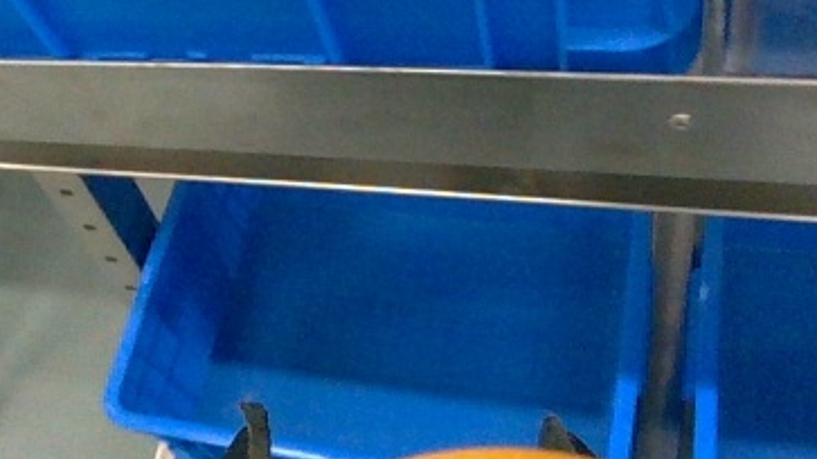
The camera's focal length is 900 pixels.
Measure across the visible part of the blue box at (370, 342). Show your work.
Actual size ≈ 41.9 cm
Opposite edges: (126, 329), (645, 358)
Size in pixels = √((645 - 126)² + (358 - 329)²) = 520 px
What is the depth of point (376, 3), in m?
0.339
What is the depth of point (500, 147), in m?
0.390
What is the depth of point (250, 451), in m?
0.099
